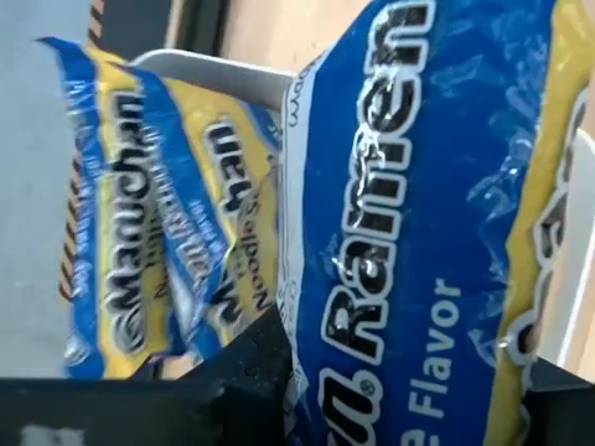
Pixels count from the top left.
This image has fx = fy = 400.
Checking: how far is the surface at <336, 193> from the surface at <93, 94>?
125 mm.
Is the blue Maruchan packet at <436, 223> more distant from the camera than 72 mm? Yes or no?
No.
Which has the larger distance to the camera, the surface at <93, 94> or the surface at <454, 331>?
The surface at <93, 94>.
Distance of the surface at <139, 356> from the lens?
166 mm.
How far is the blue Maruchan packet at <436, 223> away from the surface at <139, 356>?
151 mm.
What's the z-distance of the surface at <1, 46> from the camera?
1240 mm.
Estimate the distance that separates the surface at <285, 206> and the surface at <92, 304>.
124 mm.
